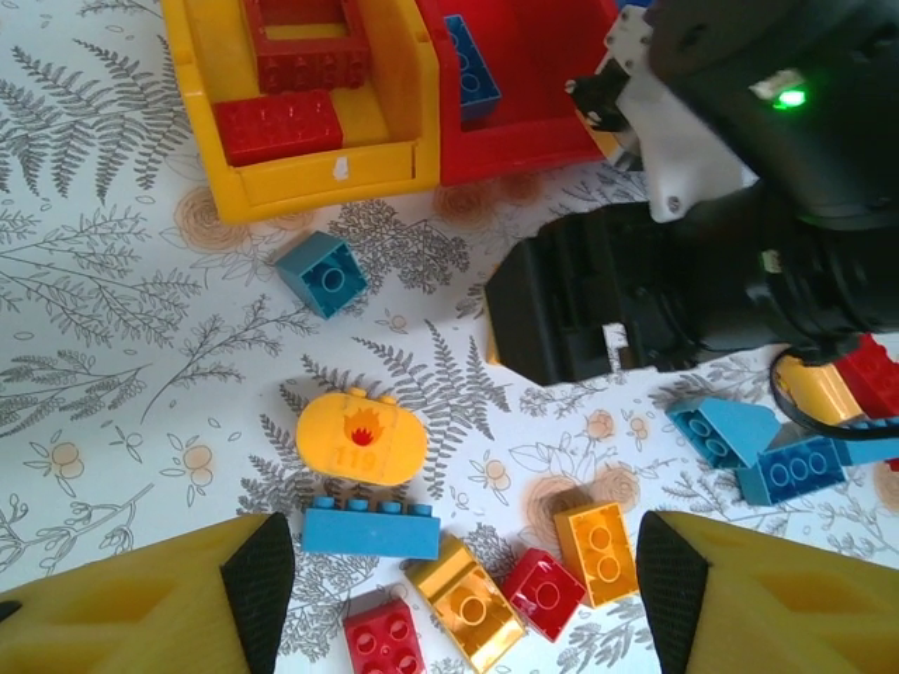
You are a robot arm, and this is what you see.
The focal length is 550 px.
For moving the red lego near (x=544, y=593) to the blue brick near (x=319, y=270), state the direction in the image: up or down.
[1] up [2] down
[1]
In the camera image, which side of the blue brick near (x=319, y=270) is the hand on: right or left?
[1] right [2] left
[1]
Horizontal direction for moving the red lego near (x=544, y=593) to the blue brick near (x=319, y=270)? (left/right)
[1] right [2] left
[2]
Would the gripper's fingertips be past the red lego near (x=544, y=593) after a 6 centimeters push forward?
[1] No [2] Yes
[1]
